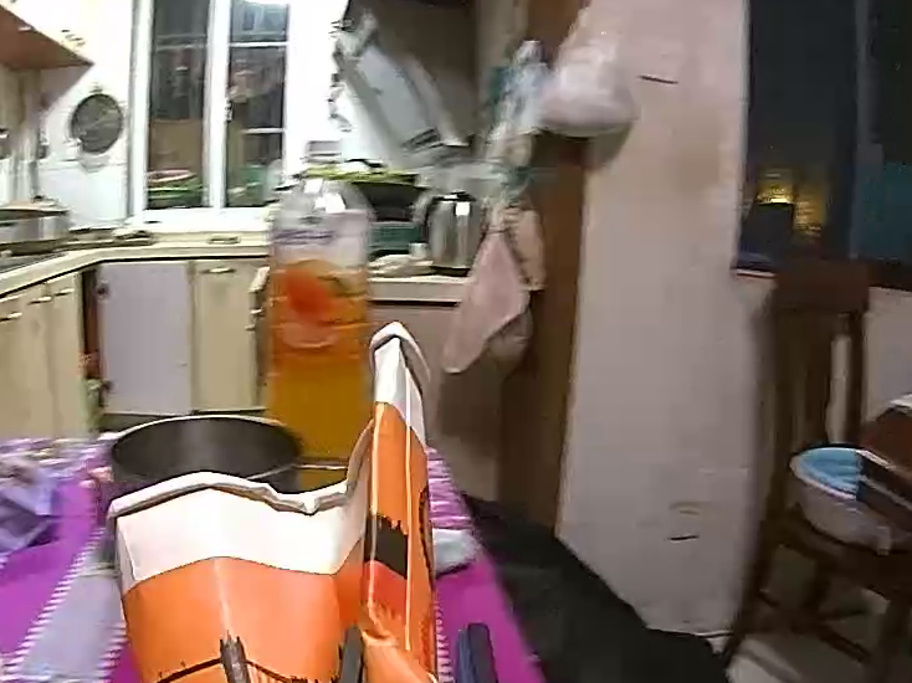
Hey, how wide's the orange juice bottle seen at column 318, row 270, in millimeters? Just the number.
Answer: 84
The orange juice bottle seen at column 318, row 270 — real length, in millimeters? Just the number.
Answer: 238
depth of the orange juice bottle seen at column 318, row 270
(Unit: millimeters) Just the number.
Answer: 583
